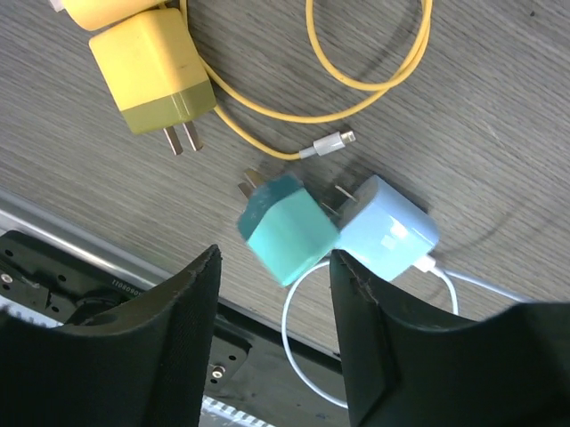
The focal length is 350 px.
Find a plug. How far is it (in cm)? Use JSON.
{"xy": [147, 58], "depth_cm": 14.2}
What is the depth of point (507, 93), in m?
0.158
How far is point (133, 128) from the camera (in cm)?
16.5
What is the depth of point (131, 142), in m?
0.199
